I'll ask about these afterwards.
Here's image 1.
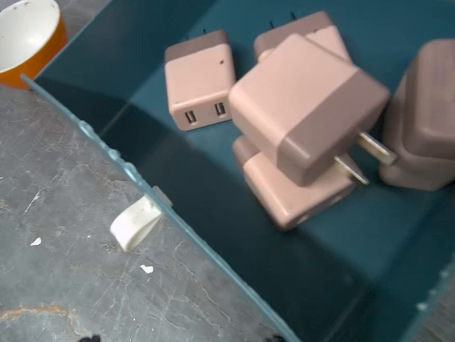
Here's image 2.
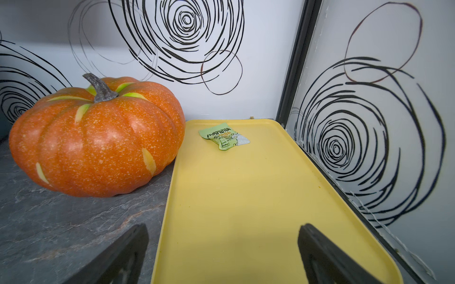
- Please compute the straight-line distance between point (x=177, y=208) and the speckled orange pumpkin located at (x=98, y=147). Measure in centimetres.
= 12.5
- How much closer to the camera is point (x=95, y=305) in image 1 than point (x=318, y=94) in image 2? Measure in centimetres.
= 19.0
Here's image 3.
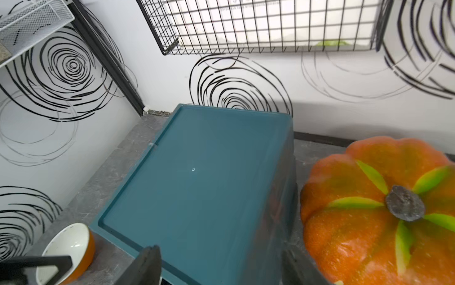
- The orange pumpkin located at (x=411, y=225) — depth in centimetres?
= 24.1
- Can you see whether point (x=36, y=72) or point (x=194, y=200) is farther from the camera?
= point (x=36, y=72)
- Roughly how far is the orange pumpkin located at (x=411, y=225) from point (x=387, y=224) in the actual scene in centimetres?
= 2.3
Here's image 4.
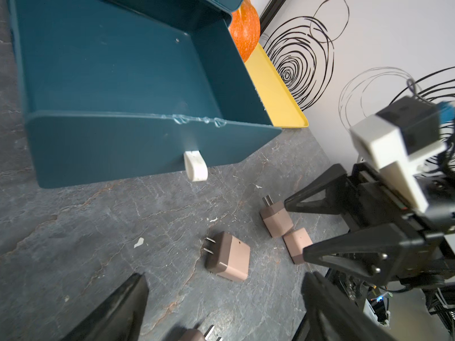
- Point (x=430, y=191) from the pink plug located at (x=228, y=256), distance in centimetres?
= 20.9
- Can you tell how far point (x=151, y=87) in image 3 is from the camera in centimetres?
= 72.6
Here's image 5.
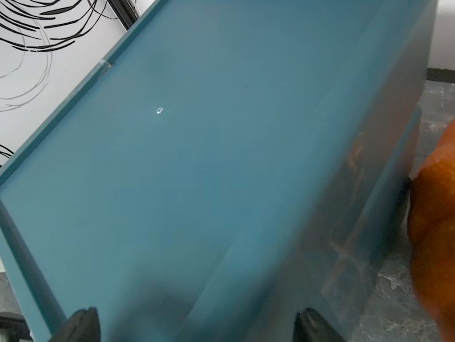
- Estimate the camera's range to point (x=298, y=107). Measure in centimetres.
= 12.2
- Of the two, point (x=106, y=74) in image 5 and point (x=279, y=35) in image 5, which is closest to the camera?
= point (x=279, y=35) in image 5
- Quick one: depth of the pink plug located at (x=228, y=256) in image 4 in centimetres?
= 21.7
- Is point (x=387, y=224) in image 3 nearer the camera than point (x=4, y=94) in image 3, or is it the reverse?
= point (x=387, y=224) in image 3
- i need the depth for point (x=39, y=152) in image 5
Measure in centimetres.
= 17.7
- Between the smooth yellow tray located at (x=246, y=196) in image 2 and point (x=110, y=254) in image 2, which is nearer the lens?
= point (x=110, y=254) in image 2
